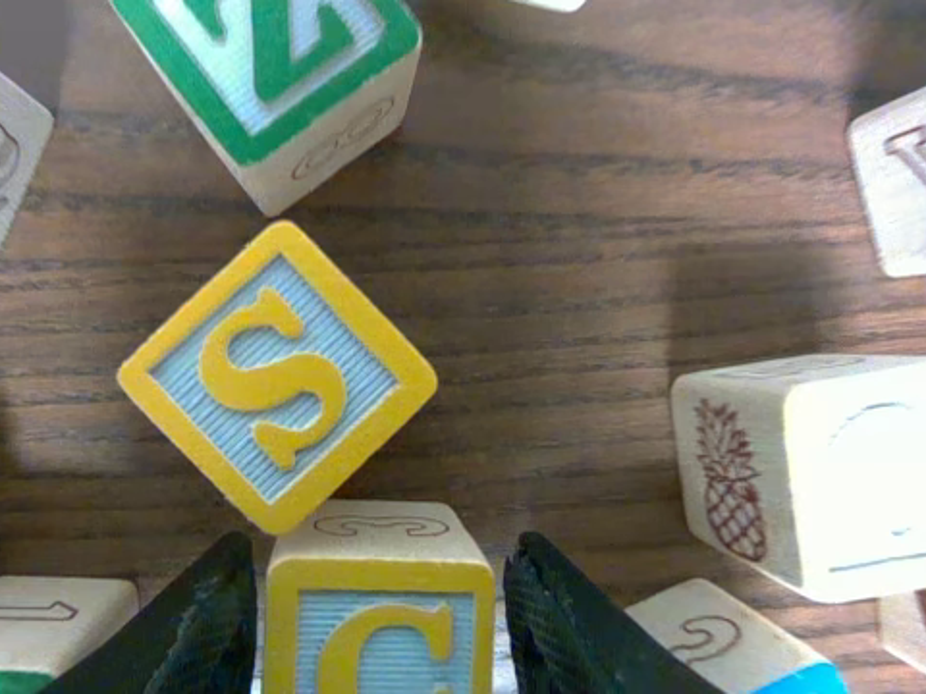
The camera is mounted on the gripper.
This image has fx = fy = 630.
Which direction must the yellow letter block at <280, 378> be moved, horizontally, to be centred in the photograph? Right.
Does the width of the yellow letter block at <280, 378> exceed 50 mm? Write 1 for yes and 0 for no. 0
